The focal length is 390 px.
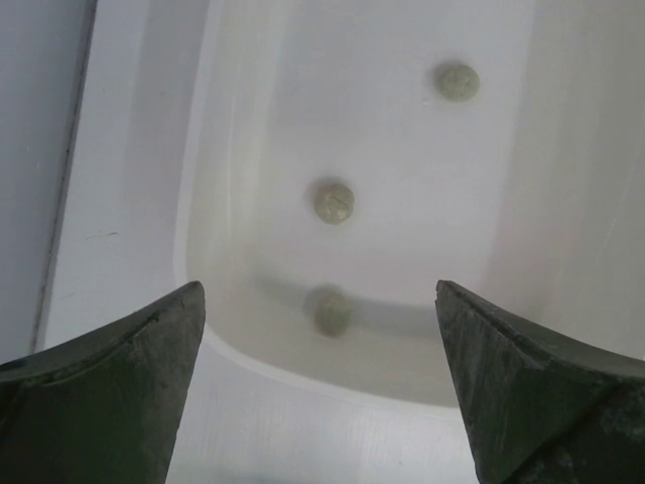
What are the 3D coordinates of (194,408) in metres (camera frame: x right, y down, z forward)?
(-0.117, 0.148, 0.347)

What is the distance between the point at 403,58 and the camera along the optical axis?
341 mm

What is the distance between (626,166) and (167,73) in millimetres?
387

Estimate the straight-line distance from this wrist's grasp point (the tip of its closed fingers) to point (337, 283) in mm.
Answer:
192

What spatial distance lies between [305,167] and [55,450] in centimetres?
29.3

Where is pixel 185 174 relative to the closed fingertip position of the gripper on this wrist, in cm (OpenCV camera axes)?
(-9.0, -6.3, 10.9)

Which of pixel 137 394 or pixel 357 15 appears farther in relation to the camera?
pixel 357 15

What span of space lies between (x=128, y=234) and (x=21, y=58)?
0.565ft

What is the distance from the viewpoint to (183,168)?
258 millimetres

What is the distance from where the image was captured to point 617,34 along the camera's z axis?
1.066 ft

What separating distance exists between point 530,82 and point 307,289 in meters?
0.264

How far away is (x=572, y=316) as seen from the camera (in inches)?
12.34

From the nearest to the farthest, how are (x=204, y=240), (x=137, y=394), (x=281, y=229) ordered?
(x=137, y=394)
(x=204, y=240)
(x=281, y=229)

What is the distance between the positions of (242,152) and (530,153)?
0.813 feet

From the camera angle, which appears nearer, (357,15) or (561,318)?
(561,318)

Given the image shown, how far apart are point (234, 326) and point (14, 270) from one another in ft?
0.789

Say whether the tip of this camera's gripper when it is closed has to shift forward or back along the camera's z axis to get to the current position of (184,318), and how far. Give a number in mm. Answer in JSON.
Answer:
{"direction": "back", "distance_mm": 20}

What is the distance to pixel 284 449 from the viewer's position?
1.127ft

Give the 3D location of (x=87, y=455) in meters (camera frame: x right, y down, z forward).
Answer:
(-0.048, 0.043, 0.078)

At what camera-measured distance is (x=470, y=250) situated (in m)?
0.337

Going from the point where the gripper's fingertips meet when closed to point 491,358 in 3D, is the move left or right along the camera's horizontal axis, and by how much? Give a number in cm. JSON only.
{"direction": "right", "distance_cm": 4.4}

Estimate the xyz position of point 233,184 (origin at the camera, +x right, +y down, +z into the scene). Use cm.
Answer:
(-7.7, -4.9, 32.6)

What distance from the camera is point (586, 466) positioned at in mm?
67

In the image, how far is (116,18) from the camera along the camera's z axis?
1.166 ft

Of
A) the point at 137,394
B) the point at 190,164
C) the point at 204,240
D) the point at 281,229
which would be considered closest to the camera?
the point at 137,394

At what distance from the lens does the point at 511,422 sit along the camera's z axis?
0.090 metres

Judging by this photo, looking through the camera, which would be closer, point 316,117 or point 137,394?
point 137,394
